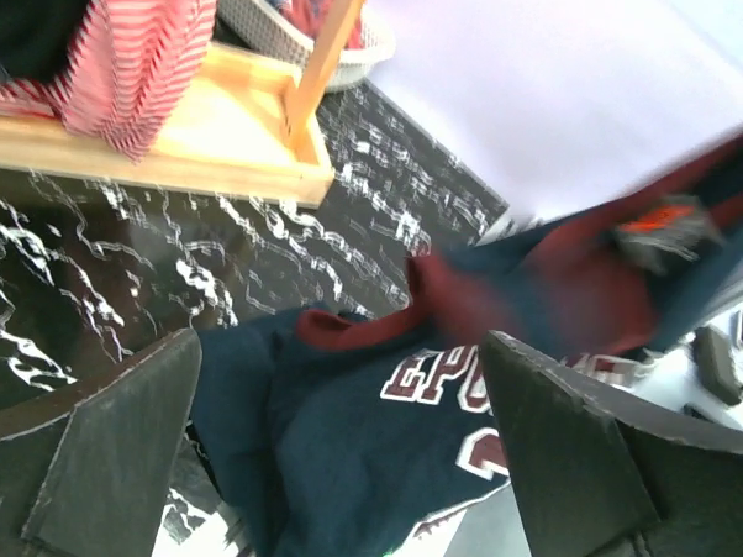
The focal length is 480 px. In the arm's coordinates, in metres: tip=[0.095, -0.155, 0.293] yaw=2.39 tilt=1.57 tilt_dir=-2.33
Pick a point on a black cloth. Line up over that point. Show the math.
Black cloth: at (22, 25)
Where the gripper would land: (179, 535)
Error right in the picture ≈ -0.216 m
Error up in the picture ≈ 0.303 m
Picture right, in the arm's axes = (cos(yaw), sin(yaw)) = (cos(2.39), sin(2.39)) = (-0.731, 0.683)
Picture up, in the arm's axes = (-sin(yaw), cos(yaw)) = (-0.683, -0.731)
Move = error right × picture right + error up × picture up = -0.216 × (-0.731, 0.683) + 0.303 × (-0.683, -0.731) = (-0.049, -0.369) m
Goal = tip + move = (0.095, -0.155) + (-0.049, -0.369) = (0.046, -0.524) m
Distance to move = √((-0.049)² + (-0.369)²) = 0.372 m
Lined up already (within 0.02 m)? 0.372 ≥ 0.02, so no
